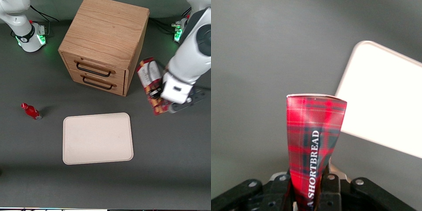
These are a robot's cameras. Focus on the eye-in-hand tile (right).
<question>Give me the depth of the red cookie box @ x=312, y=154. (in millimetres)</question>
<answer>That's 120 mm.</answer>
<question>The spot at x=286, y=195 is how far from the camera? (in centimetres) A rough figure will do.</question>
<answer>I'd estimate 10 cm.</answer>
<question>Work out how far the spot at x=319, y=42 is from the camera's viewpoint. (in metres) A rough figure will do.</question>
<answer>I'd say 0.46 m.</answer>
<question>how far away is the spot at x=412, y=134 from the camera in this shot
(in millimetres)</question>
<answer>534 mm from the camera.</answer>
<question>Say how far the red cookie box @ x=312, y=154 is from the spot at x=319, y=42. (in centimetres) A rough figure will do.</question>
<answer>Around 40 cm, point to point.</answer>
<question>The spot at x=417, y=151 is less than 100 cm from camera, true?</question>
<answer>yep</answer>
